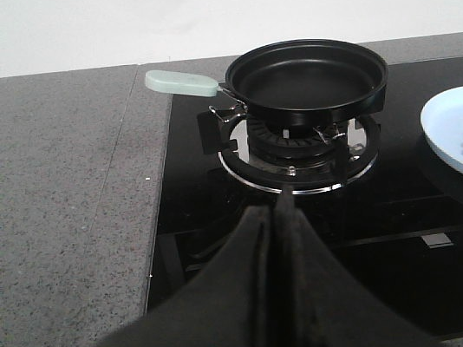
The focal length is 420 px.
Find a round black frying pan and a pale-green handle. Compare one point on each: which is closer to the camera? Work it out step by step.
Round black frying pan: at (310, 82), depth ≈ 47.6 cm
Pale-green handle: at (162, 81), depth ≈ 36.6 cm
Compare the depths: 36.6 < 47.6
Answer: pale-green handle
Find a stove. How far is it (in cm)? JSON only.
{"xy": [422, 234], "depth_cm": 36.5}
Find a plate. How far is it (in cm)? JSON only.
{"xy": [461, 112], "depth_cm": 50.3}
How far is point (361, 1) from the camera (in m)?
0.683
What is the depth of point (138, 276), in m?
0.347
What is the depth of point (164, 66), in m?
0.677
